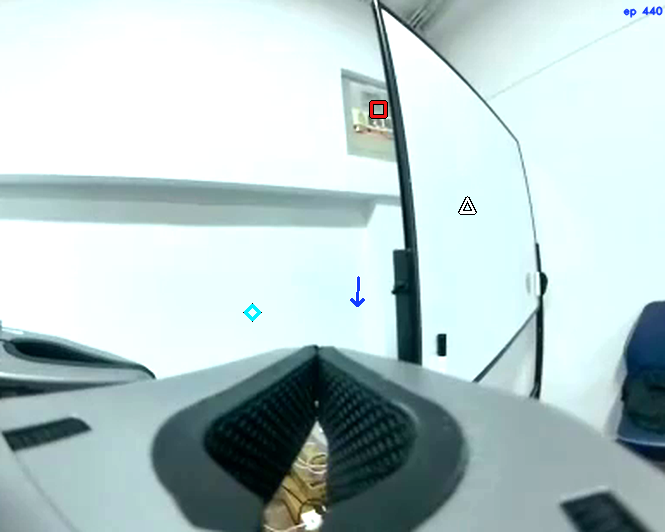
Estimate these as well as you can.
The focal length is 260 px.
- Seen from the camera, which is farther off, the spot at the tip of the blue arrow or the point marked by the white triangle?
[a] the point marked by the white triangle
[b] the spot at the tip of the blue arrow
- [b] the spot at the tip of the blue arrow
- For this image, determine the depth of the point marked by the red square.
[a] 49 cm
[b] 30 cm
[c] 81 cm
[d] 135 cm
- [d] 135 cm
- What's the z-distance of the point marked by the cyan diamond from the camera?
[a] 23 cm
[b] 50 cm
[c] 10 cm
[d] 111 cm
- [d] 111 cm
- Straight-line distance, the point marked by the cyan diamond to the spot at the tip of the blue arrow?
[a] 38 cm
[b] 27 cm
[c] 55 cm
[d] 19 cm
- [c] 55 cm
